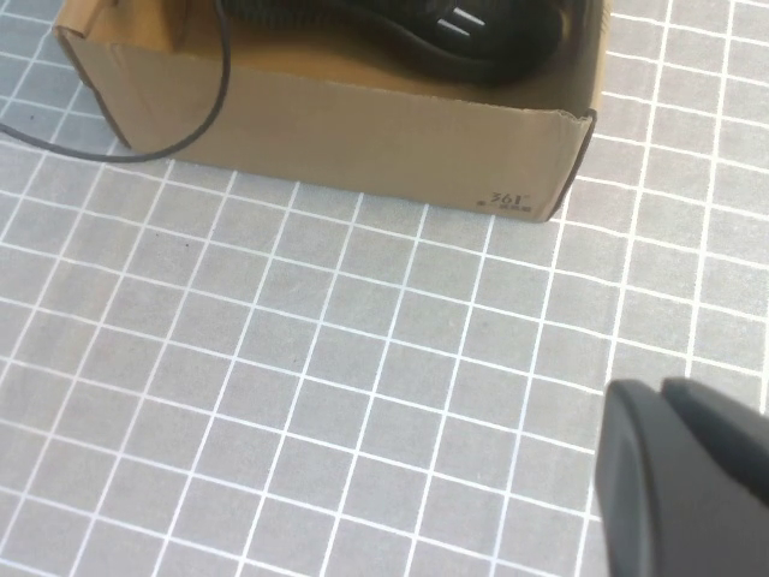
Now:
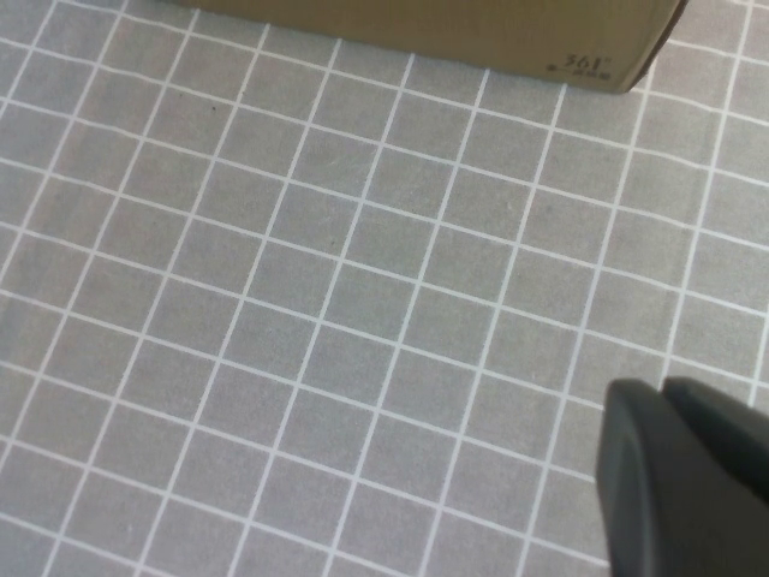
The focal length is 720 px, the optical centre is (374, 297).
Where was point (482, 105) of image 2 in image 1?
[423, 235]
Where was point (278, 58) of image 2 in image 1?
[243, 200]
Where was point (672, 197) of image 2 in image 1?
[590, 311]
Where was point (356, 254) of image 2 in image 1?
[316, 370]
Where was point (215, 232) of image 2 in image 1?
[188, 355]
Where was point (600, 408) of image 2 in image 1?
[539, 503]
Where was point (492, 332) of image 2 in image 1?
[440, 437]
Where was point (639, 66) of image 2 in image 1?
[554, 201]
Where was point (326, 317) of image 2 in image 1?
[290, 429]
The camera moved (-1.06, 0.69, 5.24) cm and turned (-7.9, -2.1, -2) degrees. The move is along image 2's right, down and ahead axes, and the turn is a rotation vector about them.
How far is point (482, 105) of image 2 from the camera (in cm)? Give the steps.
In image 1: (423, 235)
Lens distortion: small
Without the rotation = (423, 235) rotated by (7.9, 2.1, 2) degrees = (455, 135)
Shift in y = 135 - 105 = 30 px
Pixels from centre = 135 - 297 = -162 px
Depth = (focal length × move down - pixels from centre × move ahead) / shift = (720 × 0.69 - (-162) × 5.24) / 30 = (496.8 - (-848.88)) / 30 = 1345.68 / 30 = 44.9 cm
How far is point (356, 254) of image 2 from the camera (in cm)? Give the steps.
In image 1: (316, 370)
Lens distortion: small
Without the rotation = (316, 370) rotated by (7.9, 2.1, 2) degrees = (342, 269)
Shift in y = 269 - 254 = 15 px
Pixels from centre = 269 - 297 = -28 px
Depth = (focal length × move down - pixels from centre × move ahead) / shift = (720 × 0.69 - (-28) × 5.24) / 15 = (496.8 - (-146.72)) / 15 = 643.52 / 15 = 42.9 cm
